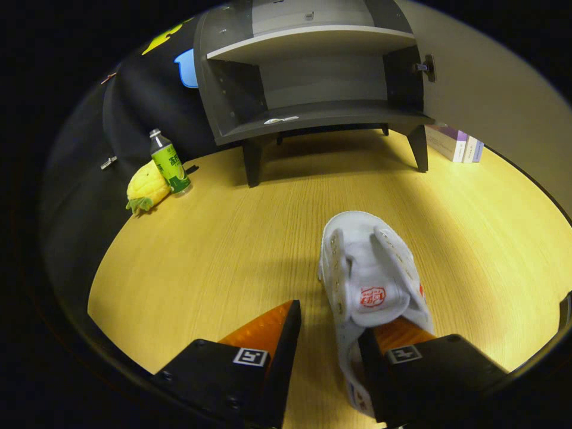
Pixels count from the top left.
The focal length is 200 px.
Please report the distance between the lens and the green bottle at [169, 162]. 39.3 cm.
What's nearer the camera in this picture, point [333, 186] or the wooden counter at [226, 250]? The wooden counter at [226, 250].
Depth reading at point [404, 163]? 33.0 cm.
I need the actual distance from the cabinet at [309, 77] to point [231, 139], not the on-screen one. 34.4 cm.
